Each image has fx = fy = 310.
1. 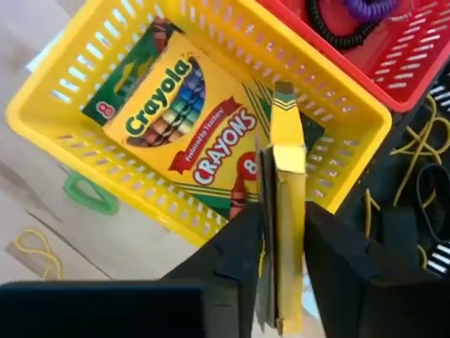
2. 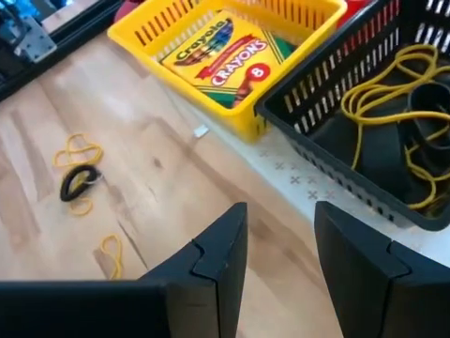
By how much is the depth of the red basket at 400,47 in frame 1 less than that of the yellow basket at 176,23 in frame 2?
6.0 centimetres.
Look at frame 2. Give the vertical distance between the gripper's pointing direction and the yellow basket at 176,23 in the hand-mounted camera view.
Up 8.1 centimetres.
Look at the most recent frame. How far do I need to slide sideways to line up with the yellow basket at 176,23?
Left 8.3 centimetres.
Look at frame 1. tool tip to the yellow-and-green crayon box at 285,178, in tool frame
Left 0.3 centimetres, up 2.2 centimetres, back 1.5 centimetres.
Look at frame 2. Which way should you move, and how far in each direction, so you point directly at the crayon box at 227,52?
Left 3.4 centimetres, up 5.6 centimetres.
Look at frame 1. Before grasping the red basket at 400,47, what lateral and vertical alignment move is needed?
Right 8.7 centimetres, up 6.0 centimetres.
